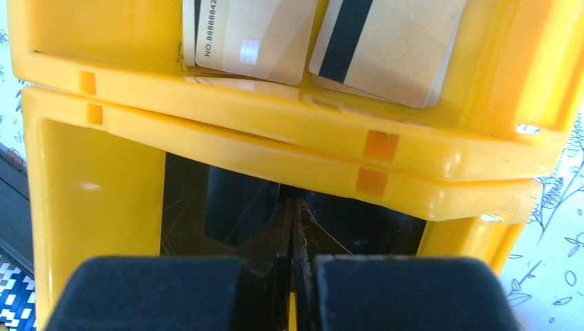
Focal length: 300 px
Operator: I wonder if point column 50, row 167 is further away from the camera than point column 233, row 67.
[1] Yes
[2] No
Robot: 2
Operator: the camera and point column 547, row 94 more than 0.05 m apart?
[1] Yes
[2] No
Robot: 1
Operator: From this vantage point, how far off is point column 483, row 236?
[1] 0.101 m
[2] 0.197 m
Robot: 1
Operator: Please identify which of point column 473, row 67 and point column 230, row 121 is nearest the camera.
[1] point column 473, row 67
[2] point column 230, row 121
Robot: 2
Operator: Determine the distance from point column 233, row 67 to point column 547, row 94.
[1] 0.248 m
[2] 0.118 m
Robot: 2
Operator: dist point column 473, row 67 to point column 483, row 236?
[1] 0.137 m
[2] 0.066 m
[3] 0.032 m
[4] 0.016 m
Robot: 2
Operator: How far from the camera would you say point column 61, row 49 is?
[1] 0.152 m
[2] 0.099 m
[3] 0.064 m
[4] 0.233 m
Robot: 2
